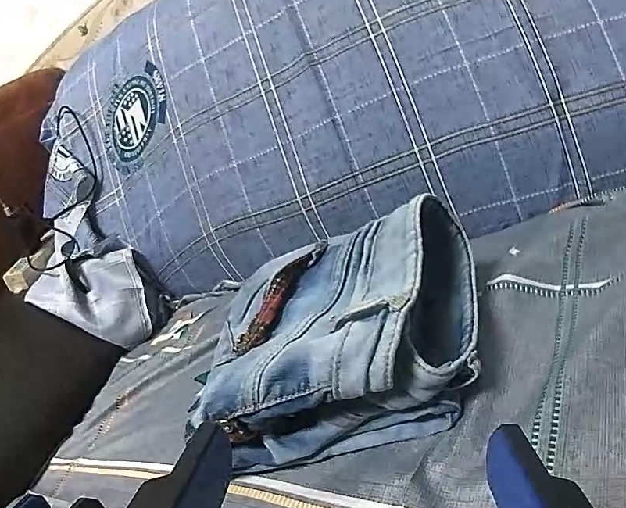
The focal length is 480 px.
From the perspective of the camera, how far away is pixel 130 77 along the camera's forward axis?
0.664 meters

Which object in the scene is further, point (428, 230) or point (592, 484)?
point (428, 230)

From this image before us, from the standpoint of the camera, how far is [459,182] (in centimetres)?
50.0

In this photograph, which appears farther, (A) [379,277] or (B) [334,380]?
(A) [379,277]

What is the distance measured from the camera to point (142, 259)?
0.714 meters

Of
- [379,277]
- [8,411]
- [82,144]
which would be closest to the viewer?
[379,277]

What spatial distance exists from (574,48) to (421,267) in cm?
31.1

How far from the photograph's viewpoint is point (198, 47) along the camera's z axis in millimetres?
601

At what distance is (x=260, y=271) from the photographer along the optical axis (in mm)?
443

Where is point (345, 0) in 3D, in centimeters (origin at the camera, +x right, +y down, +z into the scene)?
(3.1, -29.5, 50.3)

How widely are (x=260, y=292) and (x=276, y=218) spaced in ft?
0.752

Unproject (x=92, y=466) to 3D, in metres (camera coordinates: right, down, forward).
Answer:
(-0.233, 0.211, 0.427)

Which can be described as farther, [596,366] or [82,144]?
[82,144]

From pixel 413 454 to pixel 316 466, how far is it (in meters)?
0.070

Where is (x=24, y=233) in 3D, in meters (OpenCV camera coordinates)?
(-0.504, -0.049, 0.737)

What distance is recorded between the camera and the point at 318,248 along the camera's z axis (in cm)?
39.0

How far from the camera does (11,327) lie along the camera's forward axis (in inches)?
24.17

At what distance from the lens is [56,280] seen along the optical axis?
0.664m

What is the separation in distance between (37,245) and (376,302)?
695mm

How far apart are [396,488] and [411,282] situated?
0.403 feet

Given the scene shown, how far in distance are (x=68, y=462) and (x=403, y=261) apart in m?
0.432

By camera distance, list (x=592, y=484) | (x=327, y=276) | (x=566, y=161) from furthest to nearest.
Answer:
1. (x=566, y=161)
2. (x=327, y=276)
3. (x=592, y=484)

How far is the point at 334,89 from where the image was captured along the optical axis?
53.2 cm
